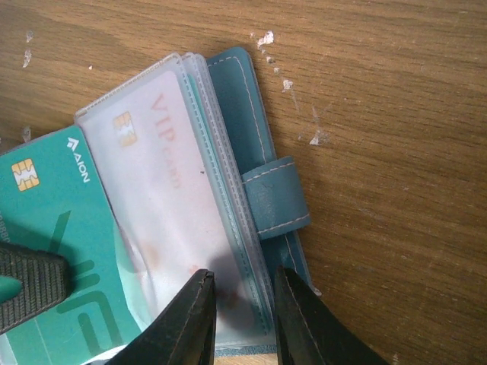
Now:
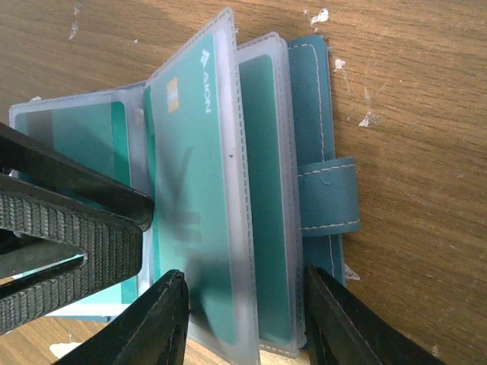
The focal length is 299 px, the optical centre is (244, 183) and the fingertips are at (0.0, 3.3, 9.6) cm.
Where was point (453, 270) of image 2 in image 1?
[406, 280]
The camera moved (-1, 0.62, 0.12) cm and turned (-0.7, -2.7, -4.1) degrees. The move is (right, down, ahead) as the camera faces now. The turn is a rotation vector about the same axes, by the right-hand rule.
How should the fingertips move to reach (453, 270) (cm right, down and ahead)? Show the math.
In image 1: (406, 280)
Lens distortion: small
Without the rotation = (406, 280) rotated by (0.7, 2.7, 4.1) degrees = (416, 291)
Parallax in x = 416 − 453 = -37 px
Pixels from centre = 416 − 244 = 172 px
Depth = (focal length × move right − pixels from centre × move ahead) / parallax = (299 × (-1) − 172 × 0.12) / (-37) = (-299 − 20.64) / (-37) = -319.64 / (-37) = 8.6 cm
Right of the camera = (x − centre x) × depth / focal length = (453 − 244) × 8.6 / 299 = 6.0 cm
Down from the camera = (y − centre y) × depth / focal length = (270 − 183) × 8.6 / 299 = 2.5 cm
Offset = (right, down, depth) − fingertips = (6.0, 2.5, 8.6) − (0.0, 3.3, 9.6) = (6.0, -0.8, -1.0) cm
Between the fingers? no
